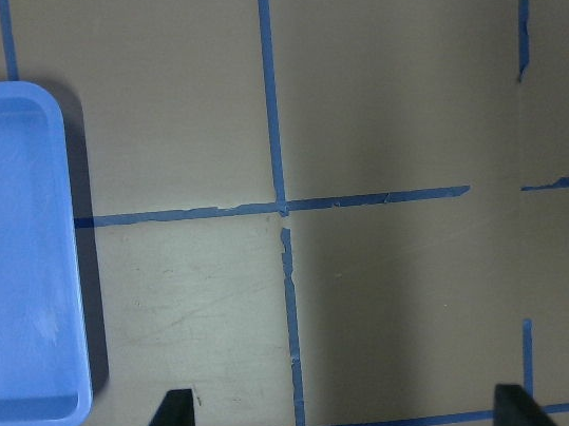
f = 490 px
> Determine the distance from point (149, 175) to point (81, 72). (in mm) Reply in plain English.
Close to 113 mm.
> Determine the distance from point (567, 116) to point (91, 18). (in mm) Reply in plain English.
Close to 461 mm.
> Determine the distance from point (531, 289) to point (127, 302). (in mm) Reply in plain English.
Close to 408 mm.
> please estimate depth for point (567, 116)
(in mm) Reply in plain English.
Maybe 465 mm.
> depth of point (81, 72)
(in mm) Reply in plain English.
It's roughly 467 mm from the lens.
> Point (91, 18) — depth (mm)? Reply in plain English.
I'd say 461 mm.
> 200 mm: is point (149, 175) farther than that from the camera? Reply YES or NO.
YES
